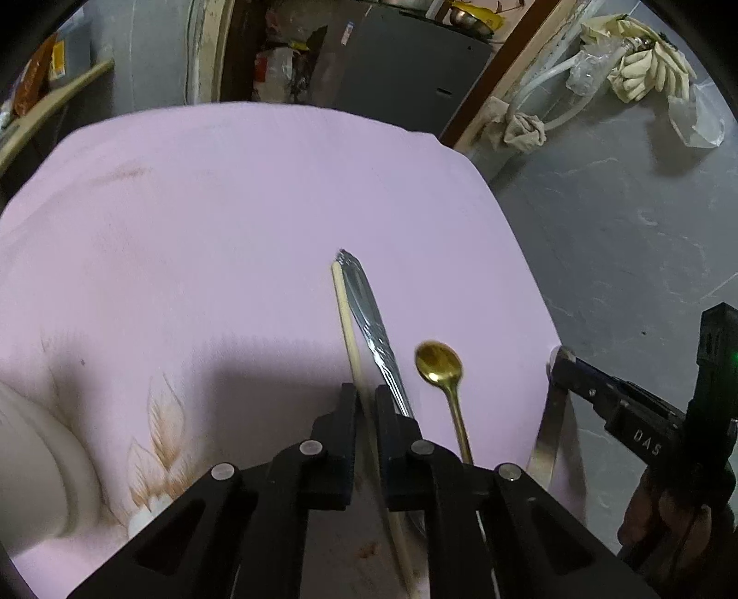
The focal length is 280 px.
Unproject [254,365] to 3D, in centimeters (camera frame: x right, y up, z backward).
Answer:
(-4.6, -1.9, -11.2)

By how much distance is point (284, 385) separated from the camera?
0.11 metres

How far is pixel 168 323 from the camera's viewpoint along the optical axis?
10.3cm

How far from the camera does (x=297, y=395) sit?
0.11 m

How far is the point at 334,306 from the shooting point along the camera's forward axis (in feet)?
0.45

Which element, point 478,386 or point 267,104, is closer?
point 478,386

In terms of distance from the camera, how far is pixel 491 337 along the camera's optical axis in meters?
0.17

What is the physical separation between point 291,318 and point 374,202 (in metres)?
0.10

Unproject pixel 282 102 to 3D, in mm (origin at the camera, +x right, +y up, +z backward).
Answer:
(-430, 1137, -1107)

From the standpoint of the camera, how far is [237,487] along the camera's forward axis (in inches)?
2.46

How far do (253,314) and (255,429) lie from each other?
5.0cm

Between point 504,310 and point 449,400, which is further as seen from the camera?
point 504,310

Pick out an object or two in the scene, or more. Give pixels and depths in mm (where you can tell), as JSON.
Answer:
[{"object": "silver knife", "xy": [373, 331], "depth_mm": 139}, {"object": "dark cabinet", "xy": [405, 60]}, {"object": "pink tablecloth", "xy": [207, 231], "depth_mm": 126}, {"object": "pale wooden chopstick", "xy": [346, 318], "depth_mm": 137}, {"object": "grey floor", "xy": [622, 231]}, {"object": "gold spoon", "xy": [439, 369], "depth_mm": 143}]

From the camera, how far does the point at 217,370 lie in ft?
0.35

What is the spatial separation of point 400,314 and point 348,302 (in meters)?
0.03

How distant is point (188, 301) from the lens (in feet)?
0.36

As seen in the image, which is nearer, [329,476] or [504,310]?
[329,476]

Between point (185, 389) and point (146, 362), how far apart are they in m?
0.02
